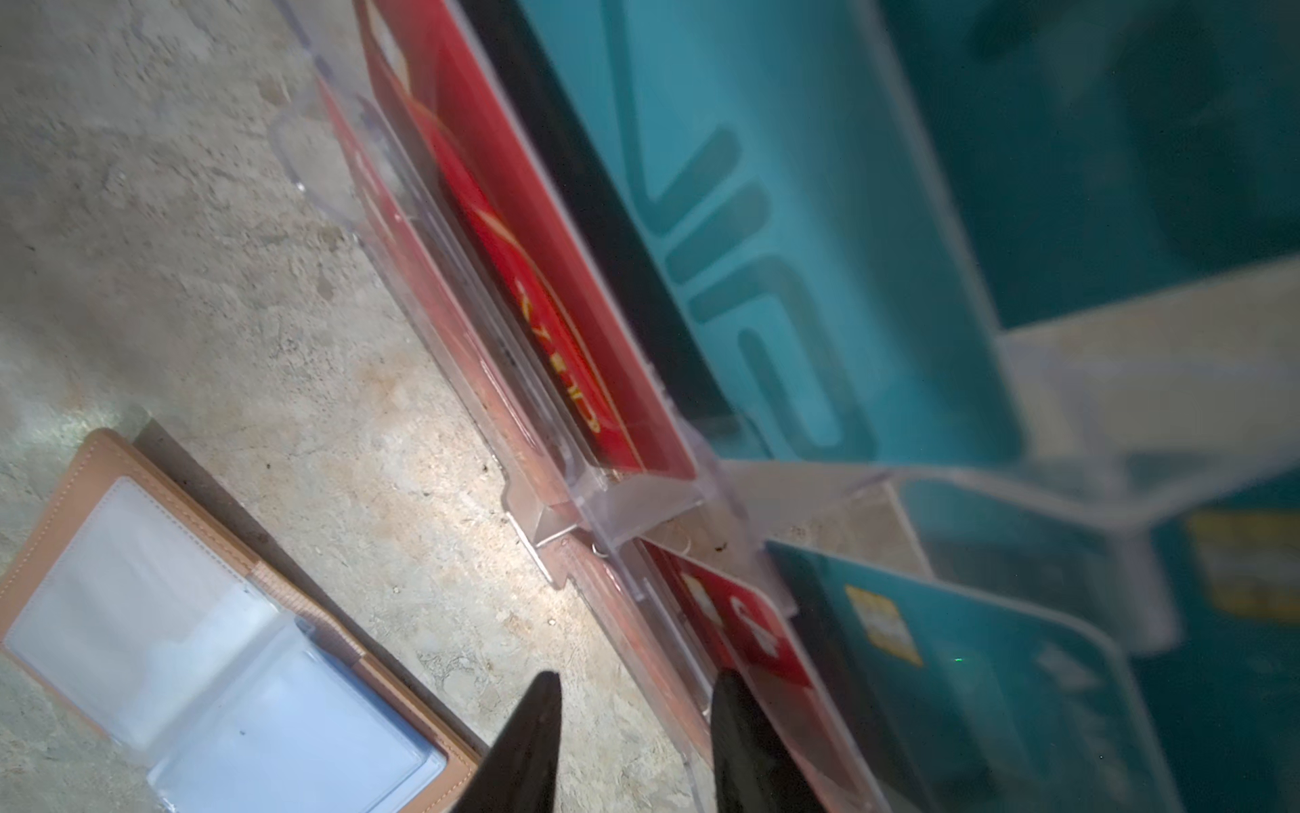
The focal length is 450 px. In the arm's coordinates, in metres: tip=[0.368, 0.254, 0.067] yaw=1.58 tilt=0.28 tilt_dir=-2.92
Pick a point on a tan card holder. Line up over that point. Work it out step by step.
Tan card holder: at (146, 611)
Spot straight below the gripper: (632, 575)
Offset right in the picture ≈ -0.163 m
Offset up in the picture ≈ -0.014 m
Picture right, in the arm's axes = (cos(yaw), sin(yaw)) = (cos(1.58), sin(1.58)) = (-0.009, 1.000)
Picture up, in the arm's axes = (-sin(yaw), cos(yaw)) = (-1.000, -0.009)
Move = offset right · picture right + offset up · picture up = -0.163 · (-0.009, 1.000) + (-0.014) · (-1.000, -0.009) = (0.015, -0.163) m
Target = tip + move = (0.368, 0.254) + (0.015, -0.163) = (0.383, 0.091) m
Length of the move = √(0.015² + (-0.163)²) = 0.164 m
Lined up to begin with (within 0.02 m)? 0.164 ≥ 0.02, so no
